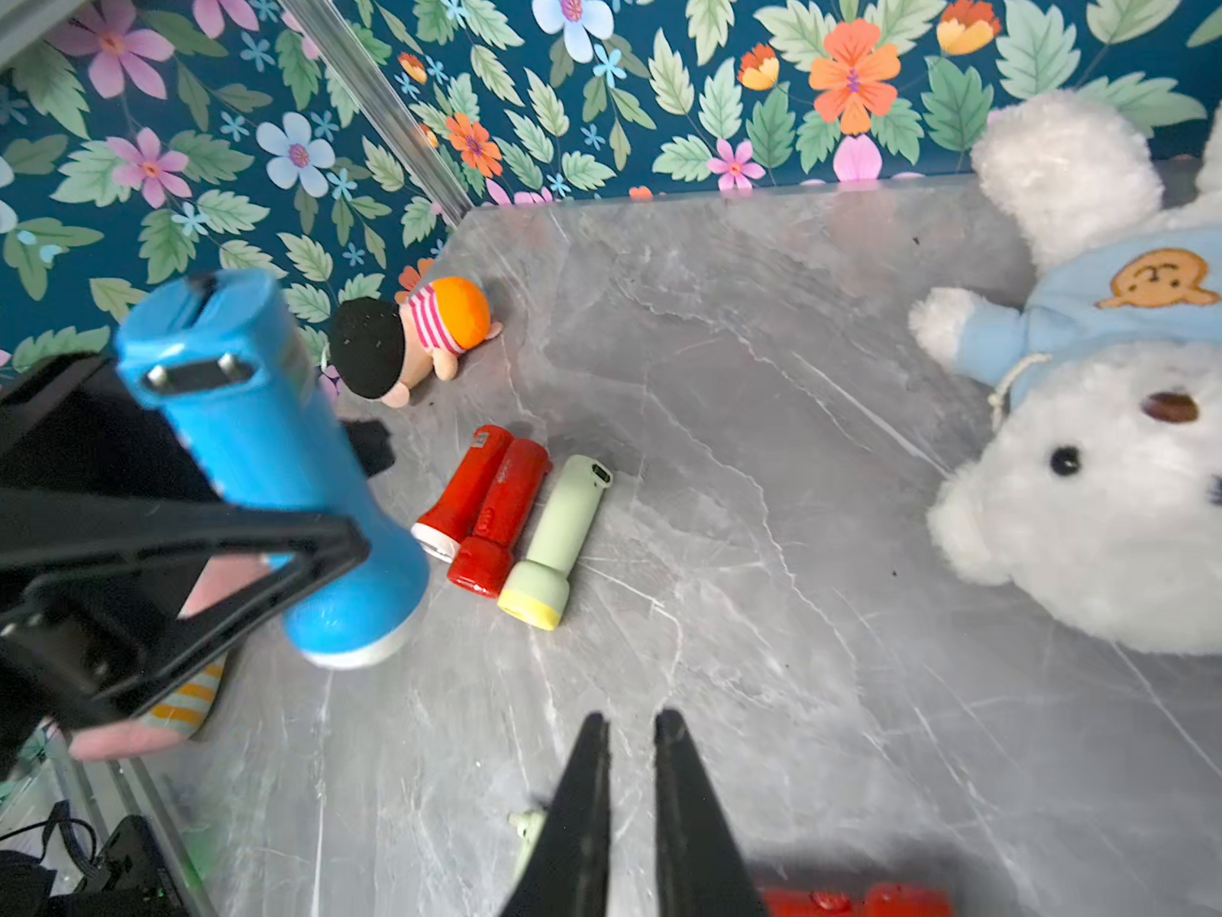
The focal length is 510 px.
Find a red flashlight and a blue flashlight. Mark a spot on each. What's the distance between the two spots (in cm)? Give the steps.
Red flashlight: at (483, 558), depth ≈ 39.1 cm
Blue flashlight: at (219, 367), depth ≈ 11.2 cm
Offset in the image plane ≈ 9.7 cm
Depth offset = 39.1 - 11.2 = 27.9 cm
Straight-line distance = sqrt(offset in the image plane^2 + depth offset^2) = sqrt(9.7^2 + 27.9^2) = 29.5 cm
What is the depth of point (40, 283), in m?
0.493
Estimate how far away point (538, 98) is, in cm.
57.0
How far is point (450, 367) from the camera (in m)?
0.571
